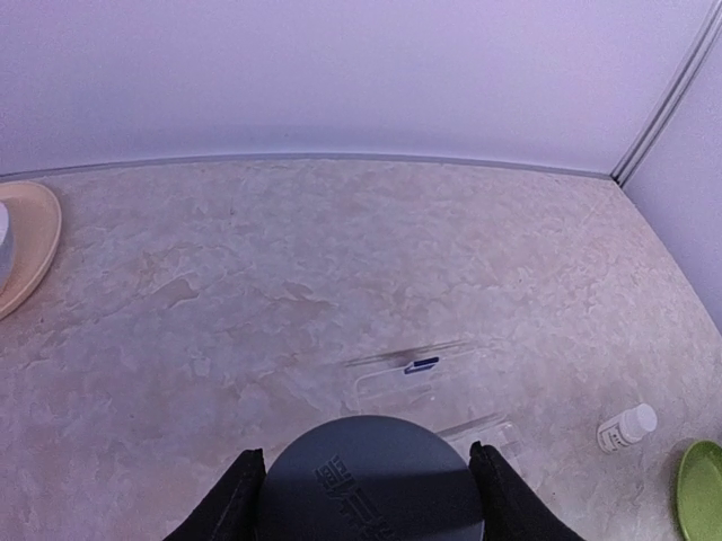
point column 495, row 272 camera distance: 44 cm.
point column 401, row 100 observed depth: 50 cm.
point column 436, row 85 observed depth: 49 cm.
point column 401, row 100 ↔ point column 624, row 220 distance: 45 cm.
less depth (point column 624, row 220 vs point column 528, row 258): Point column 528, row 258.
